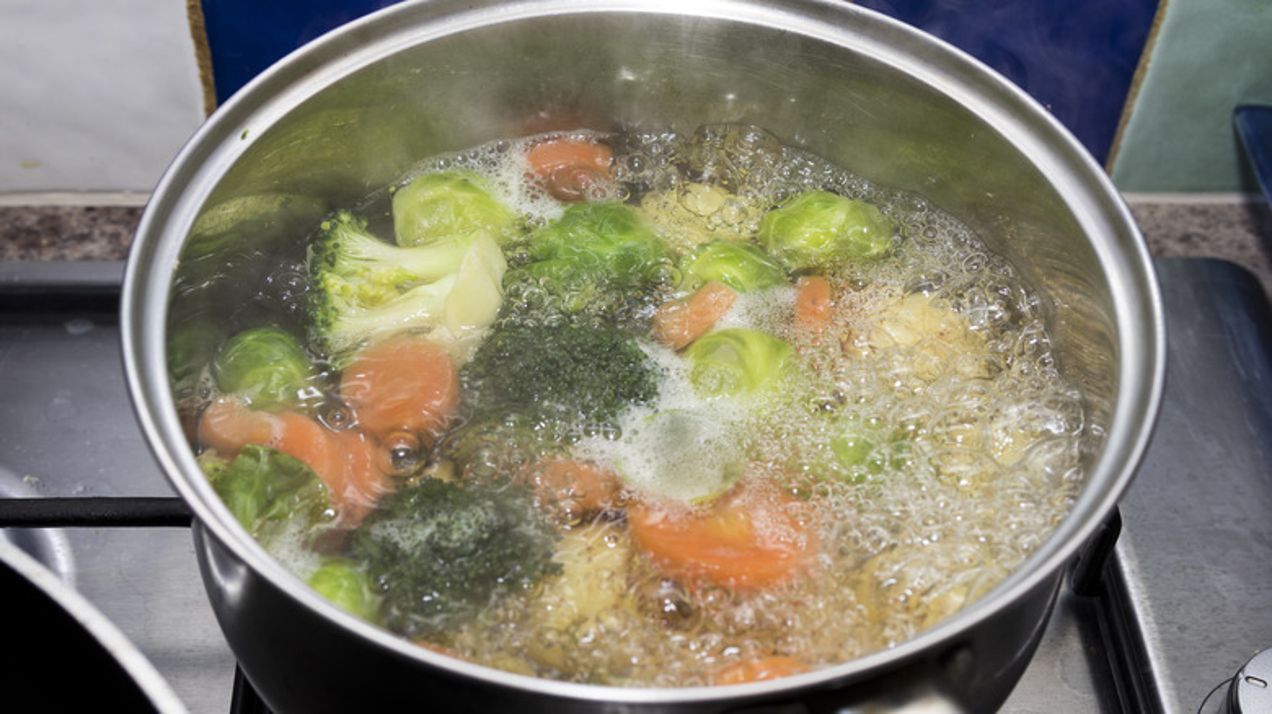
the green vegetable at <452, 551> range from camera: 12.9 in
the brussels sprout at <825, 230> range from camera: 15.1 in
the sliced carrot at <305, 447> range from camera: 13.5 in
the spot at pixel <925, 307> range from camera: 14.8 in
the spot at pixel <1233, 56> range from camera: 18.2 in
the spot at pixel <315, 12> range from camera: 17.4 in
